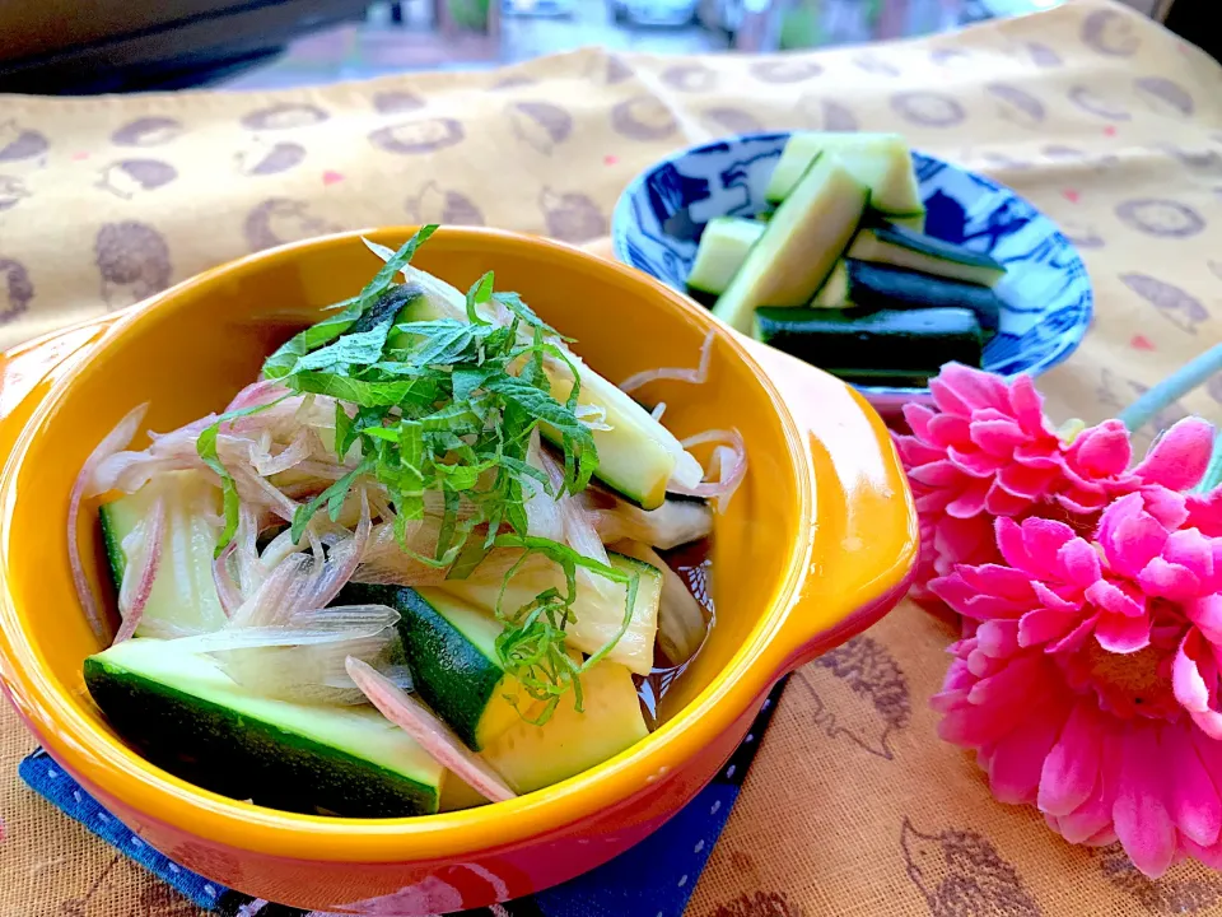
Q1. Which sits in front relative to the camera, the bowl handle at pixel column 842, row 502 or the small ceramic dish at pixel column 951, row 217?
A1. The bowl handle is nearer.

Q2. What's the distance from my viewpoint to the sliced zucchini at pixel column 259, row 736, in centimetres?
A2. Maybe 19.0 cm.

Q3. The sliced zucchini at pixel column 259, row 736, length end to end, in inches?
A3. Roughly 2.1 in.

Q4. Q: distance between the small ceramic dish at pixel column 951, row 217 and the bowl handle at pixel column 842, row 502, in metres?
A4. Just about 0.165 m.

